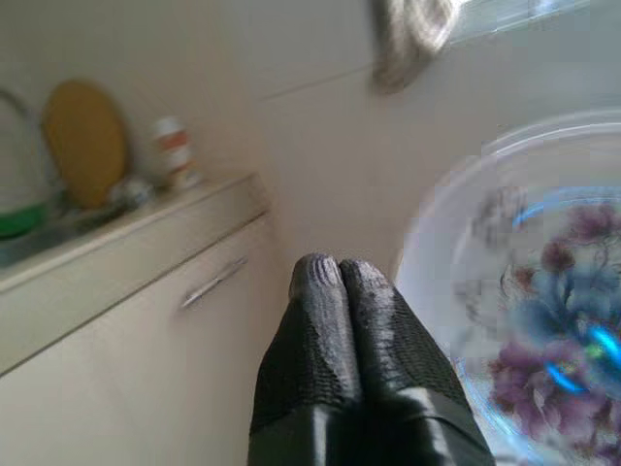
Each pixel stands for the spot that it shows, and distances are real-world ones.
### Distance, the spot at (219, 248) to the spot at (574, 38)?
The distance of the spot at (219, 248) from the spot at (574, 38) is about 58.2 cm.

### Distance, the spot at (219, 237) to the spot at (74, 366)?
The distance of the spot at (219, 237) from the spot at (74, 366) is about 29.3 cm.

### Distance, the spot at (209, 243) to the spot at (209, 229)?
The distance of the spot at (209, 243) from the spot at (209, 229) is about 2.4 cm.

### Which object, the spot at (229, 159) or the spot at (209, 243), has more distance to the camera?
Of the spot at (229, 159) and the spot at (209, 243), the one sitting further away is the spot at (229, 159).

### closer one? the spot at (209, 229) / the spot at (574, 38)
Between the spot at (209, 229) and the spot at (574, 38), the one closer to the camera is the spot at (574, 38).

### For my depth test, please say which of the spot at (74, 366) and the spot at (219, 248) is the farther object.
For the spot at (74, 366) versus the spot at (219, 248), the deeper object is the spot at (219, 248).

### Give me the range from the camera to the spot at (219, 237).
The distance from the camera to the spot at (219, 237) is 68.7 cm.

